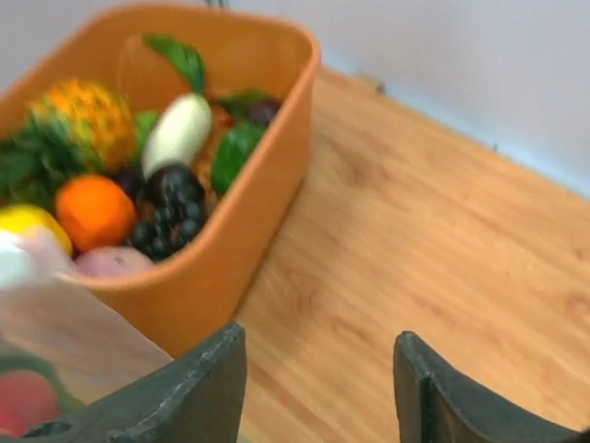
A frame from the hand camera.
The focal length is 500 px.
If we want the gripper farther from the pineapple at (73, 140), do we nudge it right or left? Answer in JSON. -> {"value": "right"}
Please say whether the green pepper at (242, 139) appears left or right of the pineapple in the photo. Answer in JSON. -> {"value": "right"}
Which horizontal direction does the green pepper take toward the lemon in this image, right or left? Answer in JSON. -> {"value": "left"}
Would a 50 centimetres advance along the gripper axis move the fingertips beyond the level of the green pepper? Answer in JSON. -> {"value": true}
